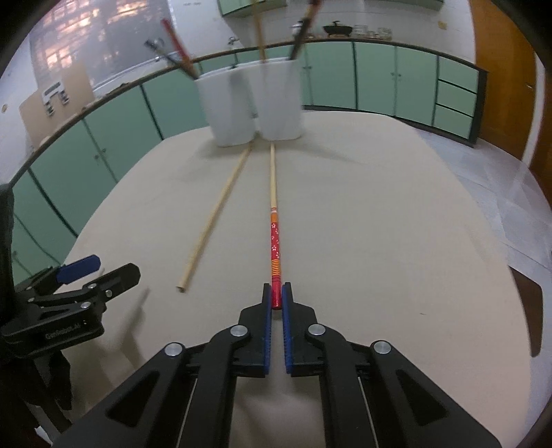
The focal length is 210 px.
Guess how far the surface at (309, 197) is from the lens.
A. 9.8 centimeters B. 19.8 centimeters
B
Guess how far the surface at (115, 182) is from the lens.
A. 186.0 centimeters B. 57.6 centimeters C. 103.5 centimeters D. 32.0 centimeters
C
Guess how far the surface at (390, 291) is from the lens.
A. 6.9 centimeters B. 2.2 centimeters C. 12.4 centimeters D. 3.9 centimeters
C
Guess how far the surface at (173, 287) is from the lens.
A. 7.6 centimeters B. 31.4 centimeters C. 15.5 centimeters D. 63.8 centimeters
C
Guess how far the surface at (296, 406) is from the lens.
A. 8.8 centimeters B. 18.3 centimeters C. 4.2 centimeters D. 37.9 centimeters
A
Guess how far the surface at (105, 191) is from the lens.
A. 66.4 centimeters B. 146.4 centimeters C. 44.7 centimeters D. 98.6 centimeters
D
